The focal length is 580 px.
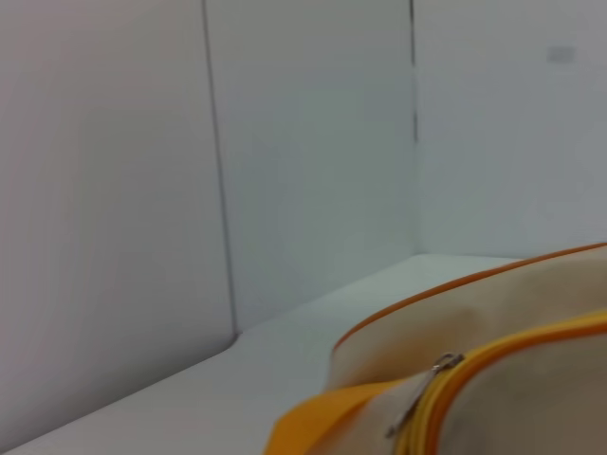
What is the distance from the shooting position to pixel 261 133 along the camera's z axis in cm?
57.3

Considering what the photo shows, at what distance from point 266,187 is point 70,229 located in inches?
8.63

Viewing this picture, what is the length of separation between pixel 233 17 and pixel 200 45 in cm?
5.5

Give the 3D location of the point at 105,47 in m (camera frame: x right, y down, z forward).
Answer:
(-0.141, -0.135, 0.429)

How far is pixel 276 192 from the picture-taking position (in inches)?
23.37

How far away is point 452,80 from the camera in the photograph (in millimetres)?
791

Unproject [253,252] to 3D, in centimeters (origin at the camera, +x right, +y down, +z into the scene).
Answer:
(-4.3, 2.2, 56.7)

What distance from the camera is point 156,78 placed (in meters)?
0.467

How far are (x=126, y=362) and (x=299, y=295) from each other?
0.227 meters

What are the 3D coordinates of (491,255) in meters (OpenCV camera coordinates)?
(0.271, 0.035, 0.807)

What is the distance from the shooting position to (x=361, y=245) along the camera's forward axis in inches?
28.84

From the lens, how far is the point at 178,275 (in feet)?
1.603

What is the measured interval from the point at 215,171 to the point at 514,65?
17.47 inches

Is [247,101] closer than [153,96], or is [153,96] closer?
[153,96]

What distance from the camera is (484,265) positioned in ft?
2.496

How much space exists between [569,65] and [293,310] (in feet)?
1.476

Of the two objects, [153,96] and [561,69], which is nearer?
[153,96]

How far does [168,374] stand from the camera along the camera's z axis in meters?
0.482

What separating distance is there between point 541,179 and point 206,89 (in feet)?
1.530

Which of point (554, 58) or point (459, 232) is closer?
point (554, 58)

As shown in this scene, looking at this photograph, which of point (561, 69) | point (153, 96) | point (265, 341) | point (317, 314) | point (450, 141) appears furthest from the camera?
point (450, 141)

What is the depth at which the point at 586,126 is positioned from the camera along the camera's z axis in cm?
71.1

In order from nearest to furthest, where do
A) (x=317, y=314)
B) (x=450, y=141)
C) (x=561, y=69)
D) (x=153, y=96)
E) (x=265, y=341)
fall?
(x=153, y=96) < (x=265, y=341) < (x=317, y=314) < (x=561, y=69) < (x=450, y=141)
